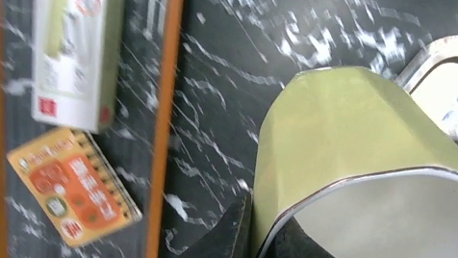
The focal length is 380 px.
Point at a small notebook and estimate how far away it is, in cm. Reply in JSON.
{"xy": [63, 167], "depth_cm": 33.8}
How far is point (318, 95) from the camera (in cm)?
14.9
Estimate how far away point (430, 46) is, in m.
0.283
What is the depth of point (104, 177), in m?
0.340
